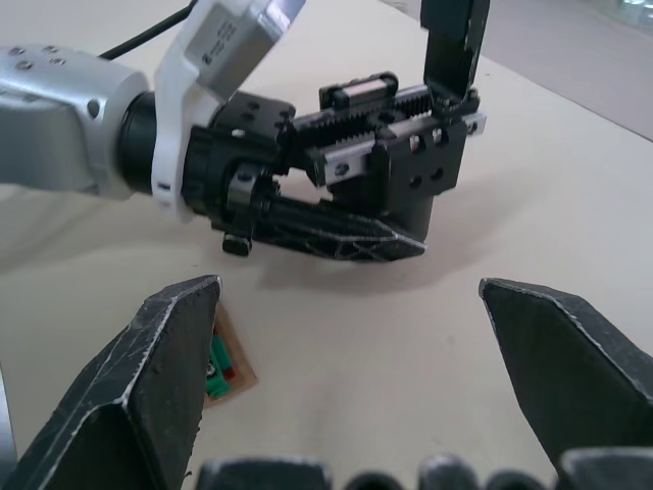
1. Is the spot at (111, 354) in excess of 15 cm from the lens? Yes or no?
no
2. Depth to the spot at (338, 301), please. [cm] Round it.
19 cm
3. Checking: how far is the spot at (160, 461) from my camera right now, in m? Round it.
0.06 m
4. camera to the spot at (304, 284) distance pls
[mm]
197 mm
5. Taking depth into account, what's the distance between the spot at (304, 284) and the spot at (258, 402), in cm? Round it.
6 cm
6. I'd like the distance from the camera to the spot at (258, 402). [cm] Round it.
16 cm
